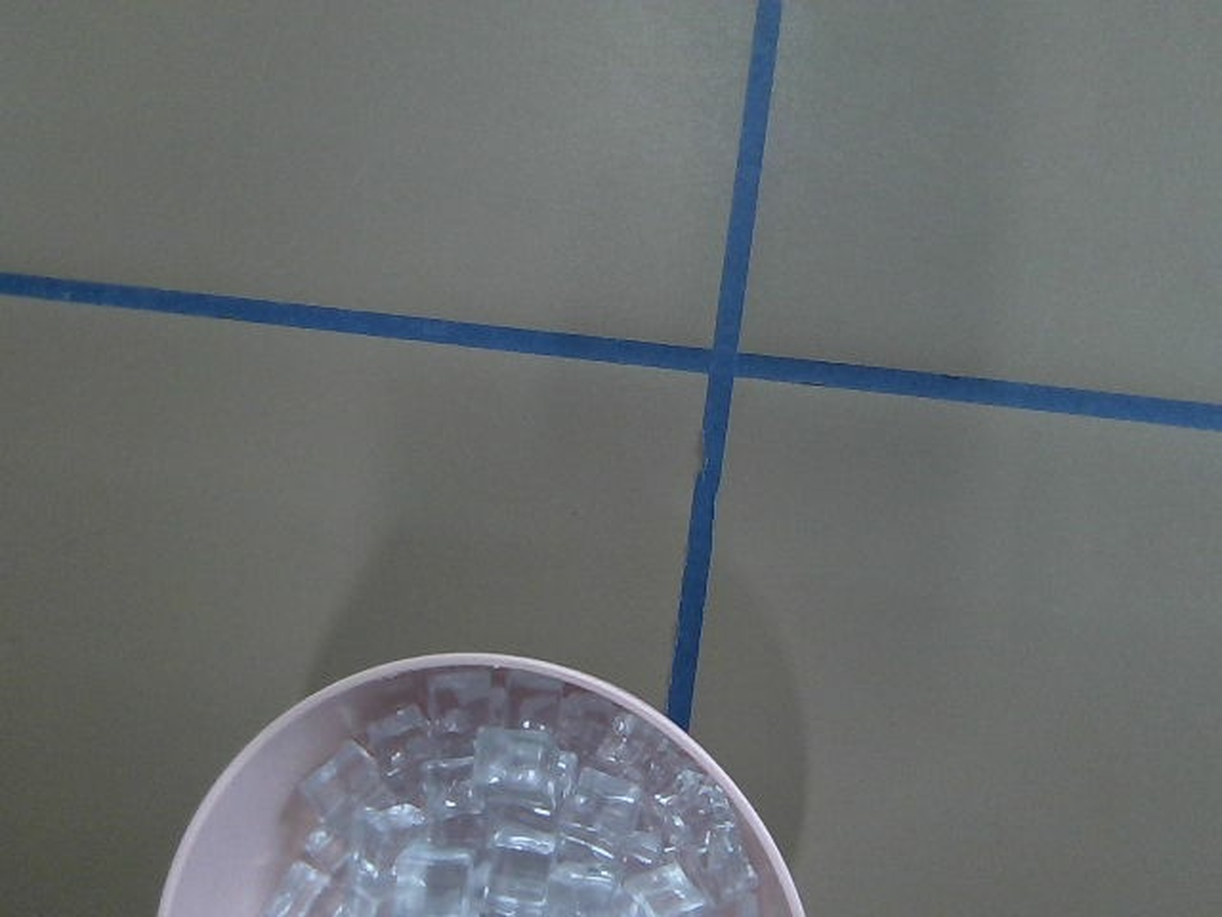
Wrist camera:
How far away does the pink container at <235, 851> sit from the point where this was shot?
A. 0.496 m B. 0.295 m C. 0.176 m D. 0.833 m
B.
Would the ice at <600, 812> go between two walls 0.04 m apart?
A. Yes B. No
A.
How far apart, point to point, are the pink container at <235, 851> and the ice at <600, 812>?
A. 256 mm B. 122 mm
B.
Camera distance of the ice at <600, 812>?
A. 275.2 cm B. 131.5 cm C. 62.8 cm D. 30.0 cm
D.
